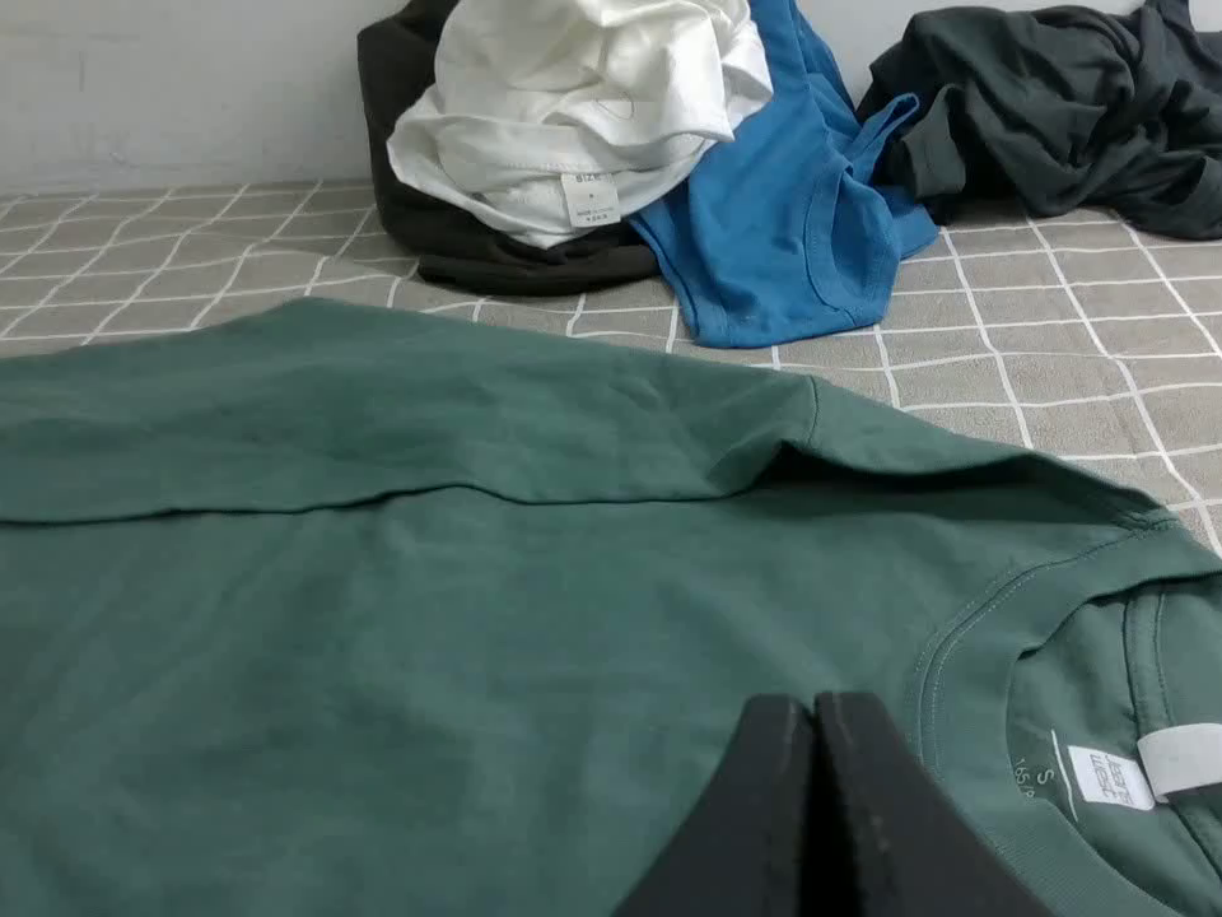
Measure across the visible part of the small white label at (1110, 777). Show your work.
Actual size ≈ 1.8 cm
Opposite edges: (1074, 772), (1147, 784)
Apparent size = √((1147 − 1074)² + (784 − 772)²) = 74 px
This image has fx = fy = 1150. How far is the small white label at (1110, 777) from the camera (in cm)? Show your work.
Distance from the camera = focal length × actual size / apparent size = 1150 × 1.8 / 74 = 28.0 cm
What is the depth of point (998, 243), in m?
0.610
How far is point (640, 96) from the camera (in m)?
0.552
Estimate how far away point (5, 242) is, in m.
0.700
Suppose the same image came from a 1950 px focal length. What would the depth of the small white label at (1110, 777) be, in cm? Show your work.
Distance from the camera = focal length × actual size / apparent size = 1950 × 1.8 / 74 = 47.4 cm
